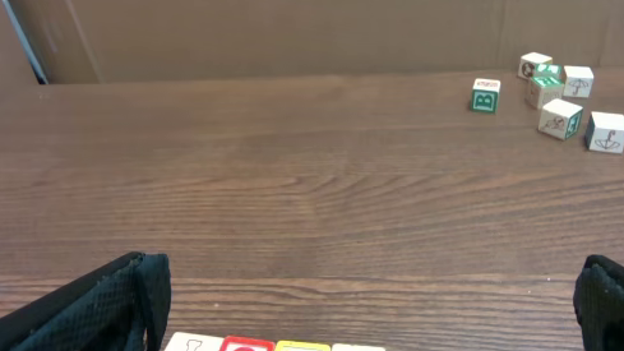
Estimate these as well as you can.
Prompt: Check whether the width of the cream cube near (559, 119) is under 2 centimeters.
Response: no

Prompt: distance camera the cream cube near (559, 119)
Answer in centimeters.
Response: 43 centimeters

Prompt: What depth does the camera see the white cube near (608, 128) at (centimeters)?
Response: 40 centimeters

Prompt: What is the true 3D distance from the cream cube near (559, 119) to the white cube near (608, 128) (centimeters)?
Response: 5 centimeters

